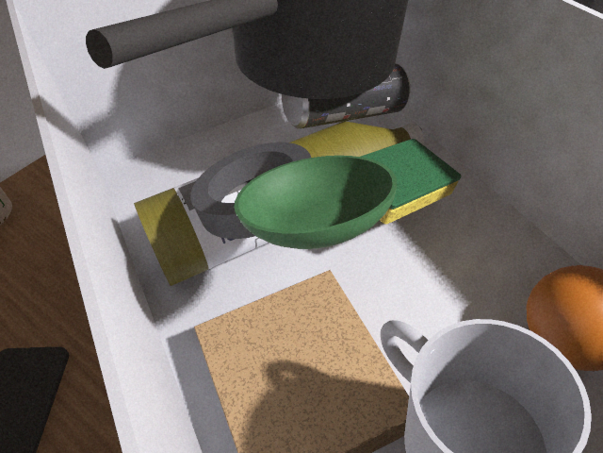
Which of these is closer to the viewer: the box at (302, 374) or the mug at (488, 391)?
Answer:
the mug
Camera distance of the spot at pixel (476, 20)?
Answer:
roughly 48.1 cm
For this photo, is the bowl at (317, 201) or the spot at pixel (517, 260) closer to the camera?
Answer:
the bowl at (317, 201)
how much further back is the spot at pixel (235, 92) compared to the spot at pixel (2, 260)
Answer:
roughly 10.8 cm
